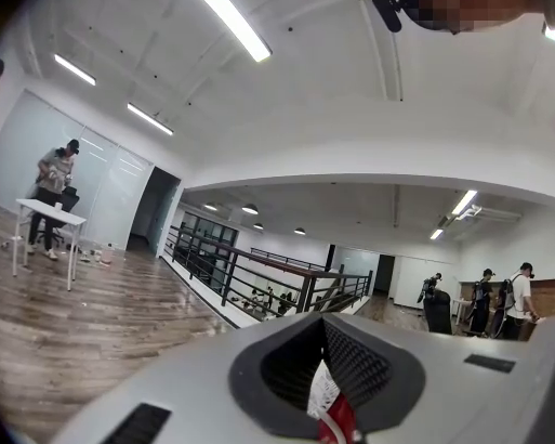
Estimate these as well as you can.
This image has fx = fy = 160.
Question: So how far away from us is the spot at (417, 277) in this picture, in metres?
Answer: It's roughly 3.97 metres from the lens.

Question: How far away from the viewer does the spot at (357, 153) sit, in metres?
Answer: It's about 1.66 metres away.

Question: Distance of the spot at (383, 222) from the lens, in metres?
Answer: The spot at (383, 222) sits about 5.23 metres away.

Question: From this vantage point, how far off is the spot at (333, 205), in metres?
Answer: Its depth is about 5.48 metres.

